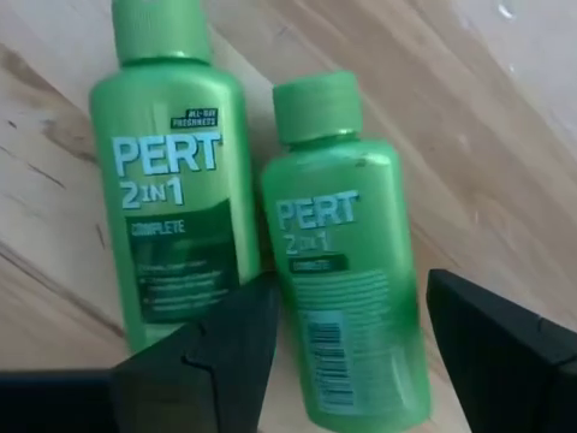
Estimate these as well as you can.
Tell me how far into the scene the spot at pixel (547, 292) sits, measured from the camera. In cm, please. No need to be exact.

12 cm

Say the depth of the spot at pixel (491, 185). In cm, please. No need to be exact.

12 cm

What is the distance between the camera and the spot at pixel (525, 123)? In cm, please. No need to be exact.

12 cm

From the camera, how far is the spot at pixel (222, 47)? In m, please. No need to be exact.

0.12 m

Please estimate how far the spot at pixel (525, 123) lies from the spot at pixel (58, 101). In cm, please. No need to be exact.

14 cm

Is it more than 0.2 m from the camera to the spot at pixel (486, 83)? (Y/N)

N

